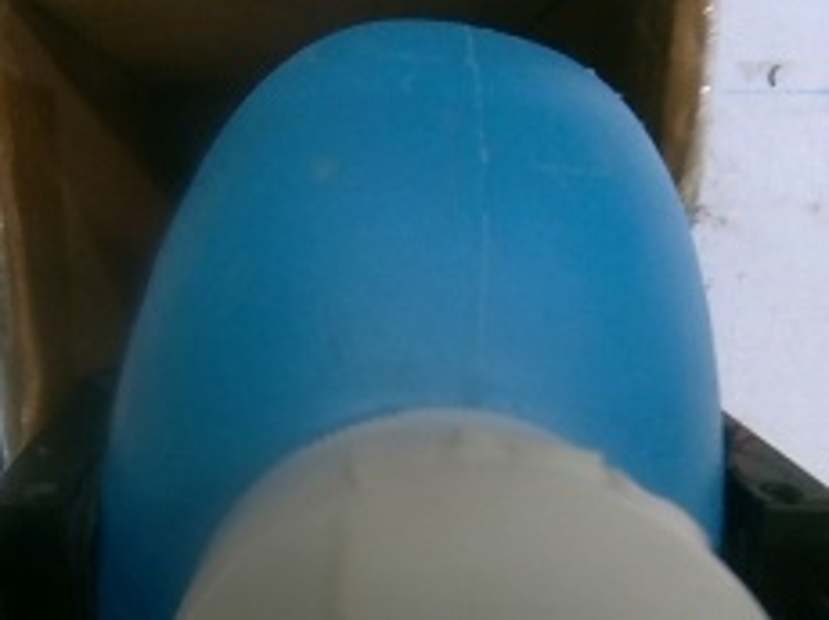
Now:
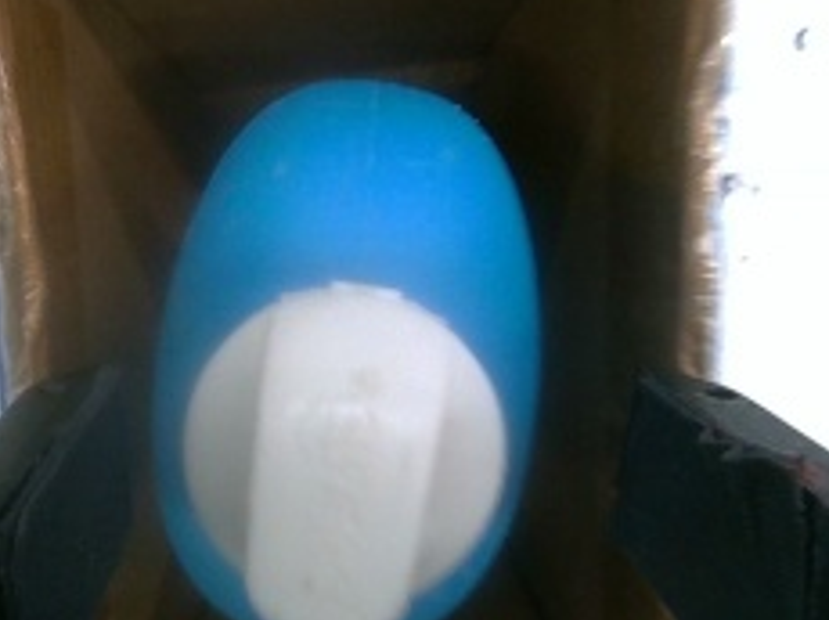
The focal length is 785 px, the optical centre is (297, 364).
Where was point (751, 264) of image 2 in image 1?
[715, 294]
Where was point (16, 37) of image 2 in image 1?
[7, 129]
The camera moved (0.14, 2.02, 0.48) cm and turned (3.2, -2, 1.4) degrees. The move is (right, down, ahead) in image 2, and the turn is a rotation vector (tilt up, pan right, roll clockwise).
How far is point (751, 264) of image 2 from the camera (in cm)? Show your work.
In image 1: (715, 294)
Lens distortion: small
Corrected for the turn = (715, 294) rotated by (-3.2, 2, -1.4) degrees = (748, 326)
Shift in y = 326 - 264 = 62 px
Pixels from centre = 326 - 364 = -38 px
Depth = (focal length * move down - pixels from centre * move ahead) / shift = (785 * 2.02 - (-38) * 0.48) / 62 = (1585.7 - (-18.24)) / 62 = 1603.94 / 62 = 25.9 cm
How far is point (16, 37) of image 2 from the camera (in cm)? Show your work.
In image 1: (7, 129)
Lens distortion: small
Corrected for the turn = (7, 129) rotated by (-3.2, 2, -1.4) degrees = (37, 185)
Shift in y = 185 - 37 = 148 px
Pixels from centre = 185 - 364 = -179 px
Depth = (focal length * move down - pixels from centre * move ahead) / shift = (785 * 2.02 - (-179) * 0.48) / 148 = (1585.7 - (-85.92)) / 148 = 1671.62 / 148 = 11.3 cm
